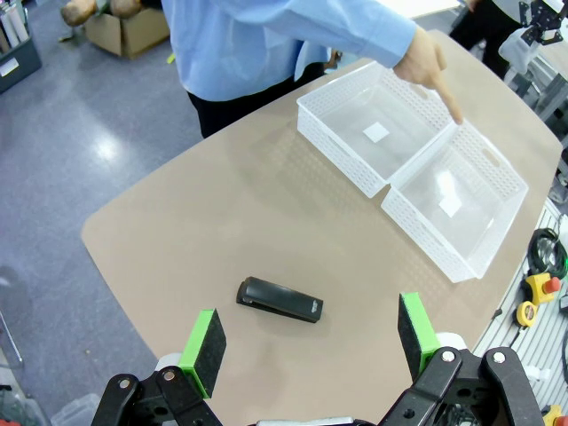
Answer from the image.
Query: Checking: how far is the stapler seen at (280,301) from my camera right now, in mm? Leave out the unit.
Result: 412
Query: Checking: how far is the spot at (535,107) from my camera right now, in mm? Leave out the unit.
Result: 2170
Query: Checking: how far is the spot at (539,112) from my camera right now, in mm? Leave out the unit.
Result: 2066
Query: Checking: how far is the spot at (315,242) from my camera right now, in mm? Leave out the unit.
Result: 508
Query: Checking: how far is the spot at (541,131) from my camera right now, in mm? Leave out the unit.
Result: 766
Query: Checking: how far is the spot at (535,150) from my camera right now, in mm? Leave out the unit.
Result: 717
